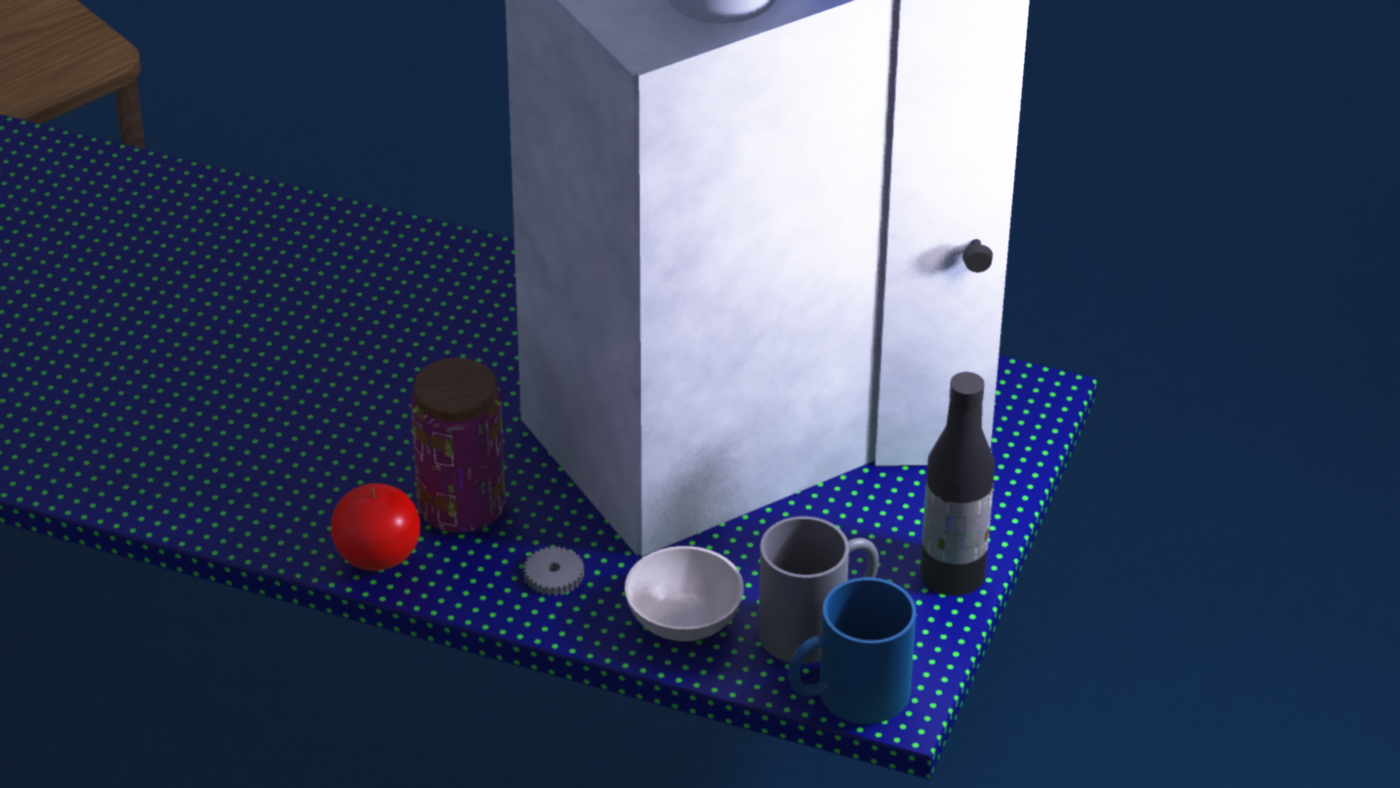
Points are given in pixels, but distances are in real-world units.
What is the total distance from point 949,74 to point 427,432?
0.576 m

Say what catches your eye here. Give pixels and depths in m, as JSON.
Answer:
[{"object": "jar", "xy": [458, 445], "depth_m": 3.069}, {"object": "bowl", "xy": [684, 592], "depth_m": 3.083}]

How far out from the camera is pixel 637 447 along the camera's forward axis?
9.972 ft

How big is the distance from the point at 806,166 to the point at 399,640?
48.67 inches

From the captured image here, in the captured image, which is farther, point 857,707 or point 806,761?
point 806,761

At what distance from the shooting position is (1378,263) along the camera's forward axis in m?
4.532

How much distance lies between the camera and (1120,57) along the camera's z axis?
16.030ft

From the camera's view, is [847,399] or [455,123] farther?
[455,123]

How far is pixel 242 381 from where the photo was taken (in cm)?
330.8

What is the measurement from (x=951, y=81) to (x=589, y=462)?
51.4cm

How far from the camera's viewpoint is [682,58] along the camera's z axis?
278.8cm

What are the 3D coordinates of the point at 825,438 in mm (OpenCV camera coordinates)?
(117, 42, 3169)

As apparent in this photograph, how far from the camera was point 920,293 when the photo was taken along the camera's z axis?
3.080 m

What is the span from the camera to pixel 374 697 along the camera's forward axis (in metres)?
3.914

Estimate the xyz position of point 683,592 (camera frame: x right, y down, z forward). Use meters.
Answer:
(-0.015, 0.181, 3.083)

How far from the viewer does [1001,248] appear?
3048mm

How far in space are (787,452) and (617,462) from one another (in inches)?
6.63

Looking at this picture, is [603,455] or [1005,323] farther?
[1005,323]
